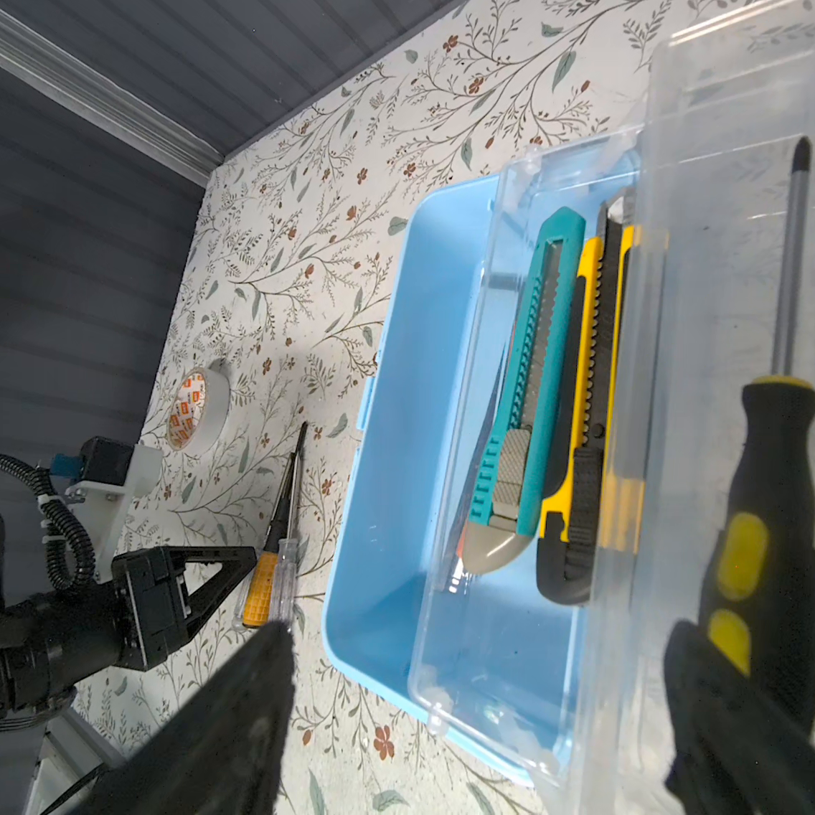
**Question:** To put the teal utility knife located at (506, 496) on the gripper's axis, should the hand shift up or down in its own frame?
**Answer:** Down

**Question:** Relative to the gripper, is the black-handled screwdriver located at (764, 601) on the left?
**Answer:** Nope

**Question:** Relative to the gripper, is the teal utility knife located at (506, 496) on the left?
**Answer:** Nope

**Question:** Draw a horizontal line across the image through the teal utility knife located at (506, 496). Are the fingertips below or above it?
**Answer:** Below

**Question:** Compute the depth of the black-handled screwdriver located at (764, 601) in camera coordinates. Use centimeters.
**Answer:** Approx. 10.6 cm

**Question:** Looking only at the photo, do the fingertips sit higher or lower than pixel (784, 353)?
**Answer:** Lower

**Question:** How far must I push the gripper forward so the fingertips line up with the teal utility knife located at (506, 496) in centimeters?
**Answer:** Approx. 9.6 cm

